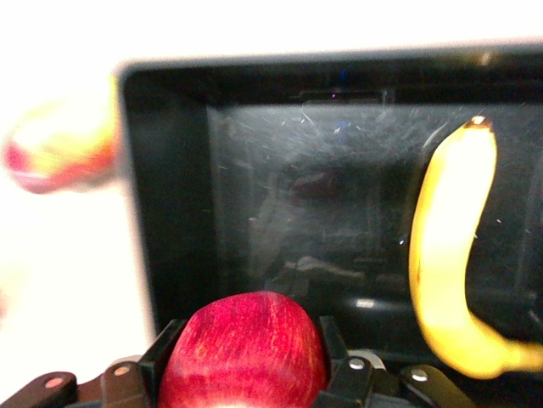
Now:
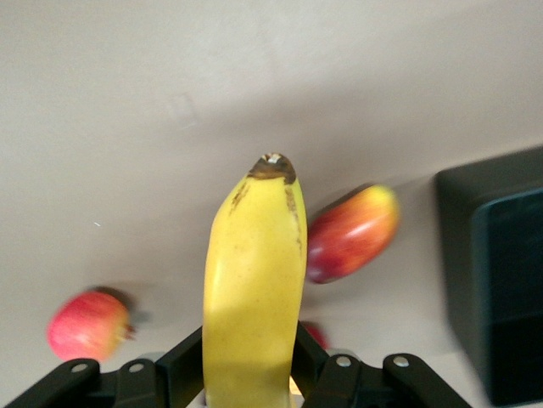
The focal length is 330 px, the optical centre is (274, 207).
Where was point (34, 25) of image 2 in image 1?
out of view
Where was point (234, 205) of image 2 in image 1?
moved
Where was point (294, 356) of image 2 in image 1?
on the gripper
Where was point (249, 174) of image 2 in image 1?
moved
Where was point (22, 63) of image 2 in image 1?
out of view
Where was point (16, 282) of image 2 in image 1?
out of view
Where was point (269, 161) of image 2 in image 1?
moved
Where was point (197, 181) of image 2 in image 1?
out of view
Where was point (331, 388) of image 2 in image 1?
on the gripper
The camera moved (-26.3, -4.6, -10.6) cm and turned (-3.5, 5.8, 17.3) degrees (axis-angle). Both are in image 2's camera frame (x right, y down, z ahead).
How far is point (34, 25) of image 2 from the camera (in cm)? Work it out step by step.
Same point in image 1: out of view, so can't triangulate
Depth by eye ~ 28.8 cm
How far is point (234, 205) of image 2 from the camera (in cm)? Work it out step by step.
Same point in image 1: it moved, so can't triangulate
Depth by eye ~ 10.9 cm
